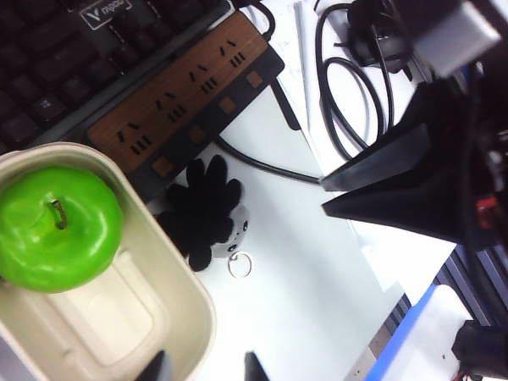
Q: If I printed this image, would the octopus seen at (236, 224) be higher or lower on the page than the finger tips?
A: Higher.
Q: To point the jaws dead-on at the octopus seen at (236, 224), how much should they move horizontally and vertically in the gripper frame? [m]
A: 0.001 m to the right, 0.081 m down.
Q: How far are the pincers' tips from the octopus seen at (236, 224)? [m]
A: 0.207 m.
